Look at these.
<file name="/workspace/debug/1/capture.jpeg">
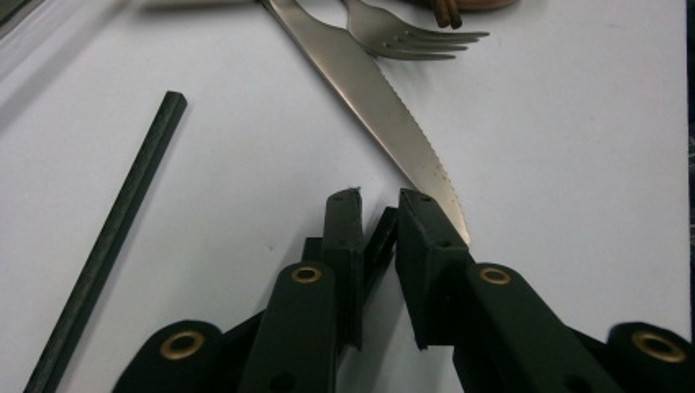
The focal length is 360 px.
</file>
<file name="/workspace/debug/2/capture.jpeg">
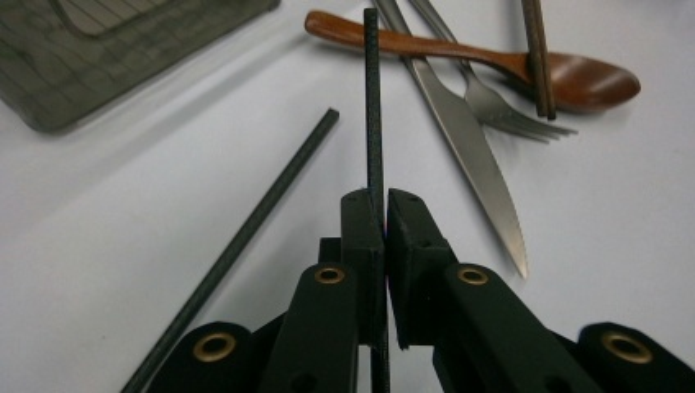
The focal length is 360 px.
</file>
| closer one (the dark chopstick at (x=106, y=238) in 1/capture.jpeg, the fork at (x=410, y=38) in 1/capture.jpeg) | The dark chopstick |
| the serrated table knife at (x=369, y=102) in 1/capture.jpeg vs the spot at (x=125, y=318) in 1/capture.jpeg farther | The serrated table knife at (x=369, y=102) in 1/capture.jpeg |
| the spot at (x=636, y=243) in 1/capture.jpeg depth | 4.6 in |
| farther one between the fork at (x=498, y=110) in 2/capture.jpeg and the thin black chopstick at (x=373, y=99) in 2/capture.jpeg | The fork |
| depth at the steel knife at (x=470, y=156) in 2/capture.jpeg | 6.7 in |
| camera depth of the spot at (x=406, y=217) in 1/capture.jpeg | 3.5 in |
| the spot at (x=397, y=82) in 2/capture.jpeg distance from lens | 7.8 in |
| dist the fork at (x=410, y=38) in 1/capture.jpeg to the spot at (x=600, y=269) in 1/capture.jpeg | 4.3 in |
